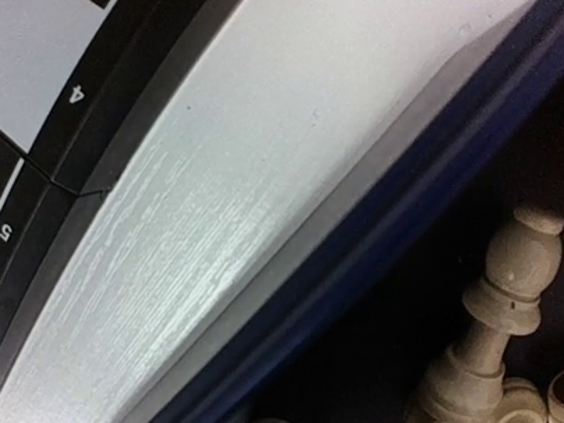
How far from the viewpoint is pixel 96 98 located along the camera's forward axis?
0.263 feet

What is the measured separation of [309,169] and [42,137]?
52 millimetres

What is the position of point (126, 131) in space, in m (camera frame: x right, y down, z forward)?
(-0.029, -0.015, 0.085)

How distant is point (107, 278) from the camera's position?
0.103 meters

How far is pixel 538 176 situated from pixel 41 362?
125 mm

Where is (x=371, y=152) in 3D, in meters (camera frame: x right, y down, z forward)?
(0.017, -0.011, 0.089)

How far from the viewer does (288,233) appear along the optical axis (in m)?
0.095

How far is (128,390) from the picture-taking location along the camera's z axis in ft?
0.354

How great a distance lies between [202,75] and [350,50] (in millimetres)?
29

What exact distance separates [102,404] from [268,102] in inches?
3.35

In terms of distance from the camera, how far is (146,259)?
100 mm

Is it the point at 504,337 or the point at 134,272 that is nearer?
the point at 504,337

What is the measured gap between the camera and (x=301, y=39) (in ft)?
0.287

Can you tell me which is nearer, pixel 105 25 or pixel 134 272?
pixel 105 25

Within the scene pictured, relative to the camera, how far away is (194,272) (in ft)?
0.325

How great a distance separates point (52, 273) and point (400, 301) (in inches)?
2.96

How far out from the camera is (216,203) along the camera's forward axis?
0.313 ft

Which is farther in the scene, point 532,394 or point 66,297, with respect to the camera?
point 66,297

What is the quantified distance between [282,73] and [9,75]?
5.4cm

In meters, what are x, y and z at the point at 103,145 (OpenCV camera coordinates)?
(-0.032, -0.012, 0.083)

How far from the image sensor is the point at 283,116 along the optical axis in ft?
0.297
